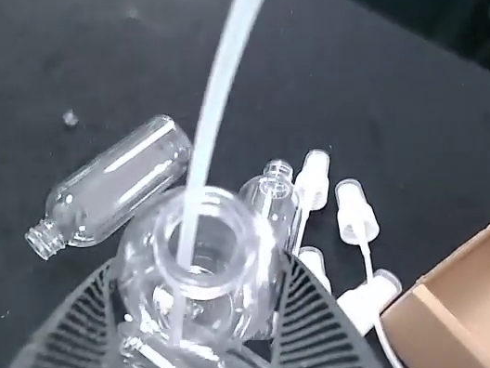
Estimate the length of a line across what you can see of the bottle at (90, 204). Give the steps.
Actual size: about 11.5 cm
Endpoints: (32, 248), (185, 135)
Apparent size = sqrt((185 - 32)^2 + (248 - 135)^2) = 190 px
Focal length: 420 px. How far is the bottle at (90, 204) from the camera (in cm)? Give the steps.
Distance from the camera = focal length * actual size / apparent size = 420 * 11.5 / 190 = 25.4 cm
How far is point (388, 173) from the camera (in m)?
0.298
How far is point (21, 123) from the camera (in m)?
0.283
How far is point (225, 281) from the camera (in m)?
0.111
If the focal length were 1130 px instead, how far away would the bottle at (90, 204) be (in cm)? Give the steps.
Distance from the camera = focal length * actual size / apparent size = 1130 * 11.5 / 190 = 68.4 cm
